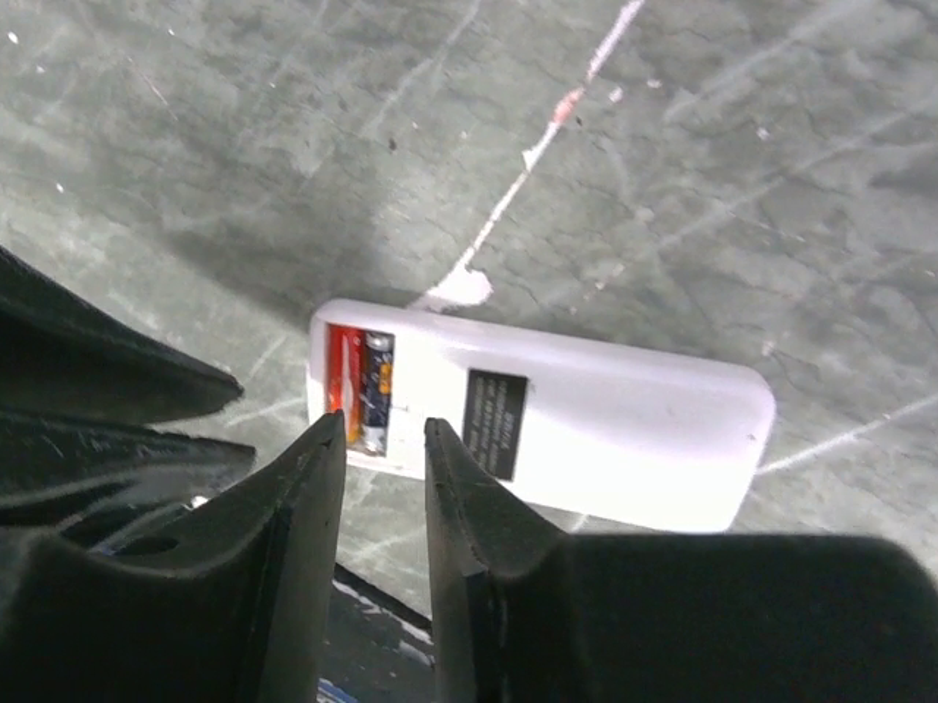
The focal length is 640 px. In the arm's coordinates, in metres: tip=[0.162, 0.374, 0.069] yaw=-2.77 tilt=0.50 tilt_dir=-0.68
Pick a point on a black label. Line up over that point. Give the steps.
Black label: pixel (497, 388)
Spot straight below the gripper: (424, 356)
Offset right in the image ≈ 0.022 m
Offset up in the image ≈ -0.007 m
Image right, in the arm's axes = (cos(yaw), sin(yaw)) = (cos(-2.77), sin(-2.77)) = (-0.932, -0.363)
Image up, in the arm's axes = (-sin(yaw), cos(yaw)) = (0.363, -0.932)
Move = offset right * image right + offset up * image up = 0.022 * (-0.932, -0.363) + (-0.007) * (0.363, -0.932) = (-0.023, -0.001) m
Goal = tip + move = (0.162, 0.374) + (-0.023, -0.001) = (0.139, 0.373) m
Distance to move = sqrt((-0.023)^2 + (-0.001)^2) = 0.023 m
Lined up before the move (within 0.02 m)? 0.023 >= 0.02, so no
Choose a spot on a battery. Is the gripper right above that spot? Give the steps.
Battery: pixel (380, 343)
Spot straight below the gripper: (424, 356)
Offset right in the image ≈ -0.014 m
Offset up in the image ≈ 0.001 m
Image right, in the arm's axes = (cos(yaw), sin(yaw)) = (cos(-2.77), sin(-2.77)) = (-0.932, -0.363)
Image up, in the arm's axes = (-sin(yaw), cos(yaw)) = (0.363, -0.932)
Move = offset right * image right + offset up * image up = -0.014 * (-0.932, -0.363) + 0.001 * (0.363, -0.932) = (0.013, 0.004) m
Goal = tip + move = (0.162, 0.374) + (0.013, 0.004) = (0.175, 0.378) m
Distance to move = sqrt(0.013^2 + 0.004^2) = 0.014 m
Lined up (within 0.02 m)? 0.014 < 0.02, so yes
